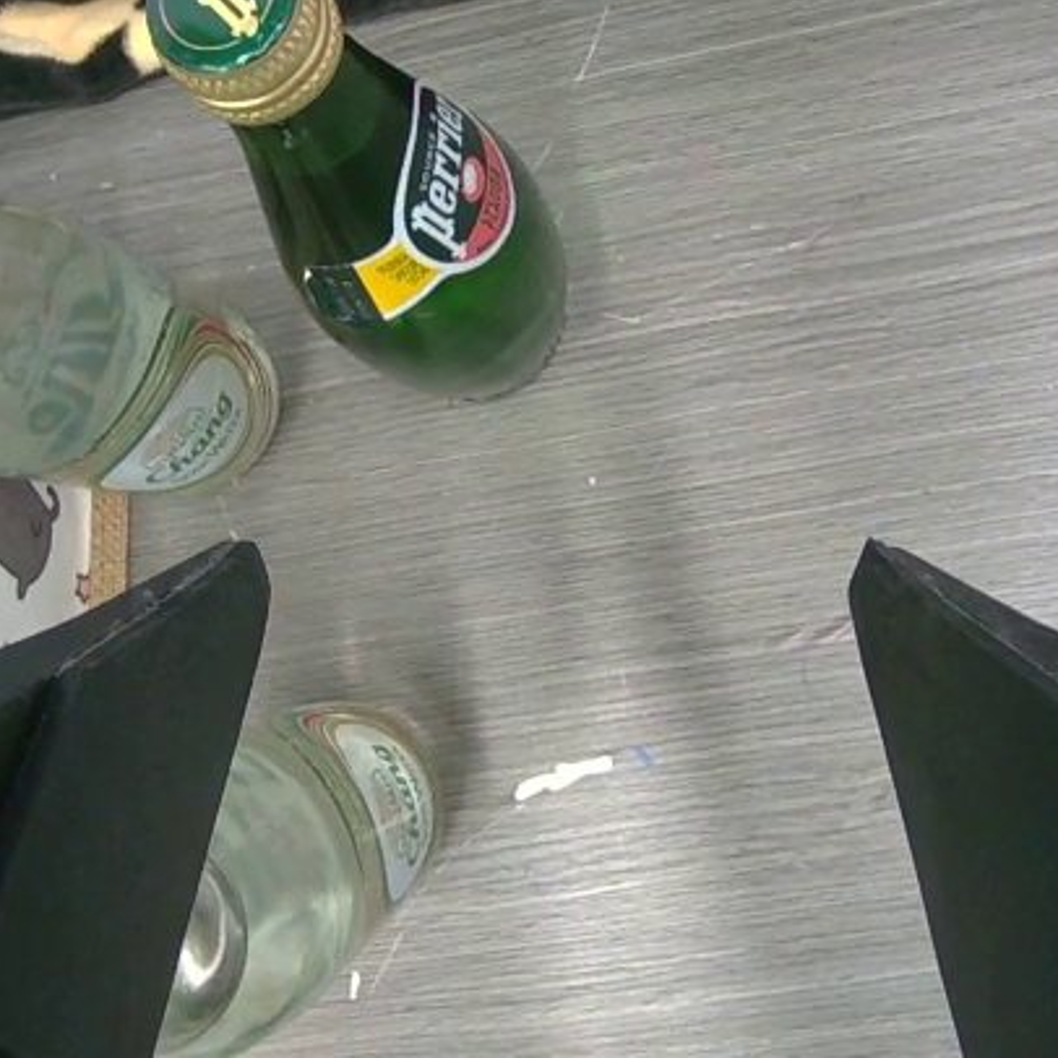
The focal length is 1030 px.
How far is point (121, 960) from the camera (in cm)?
10.4
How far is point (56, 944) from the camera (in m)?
0.092
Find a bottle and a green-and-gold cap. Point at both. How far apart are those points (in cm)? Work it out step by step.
Bottle: at (413, 225), depth ≈ 21.0 cm
Green-and-gold cap: at (246, 22), depth ≈ 15.2 cm
Offset in the image plane ≈ 2.5 cm
Depth offset = 21.0 - 15.2 = 5.8 cm
Distance = sqrt(offset in the image plane^2 + depth offset^2) = sqrt(2.5^2 + 5.8^2) = 6.3 cm
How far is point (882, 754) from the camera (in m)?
0.303
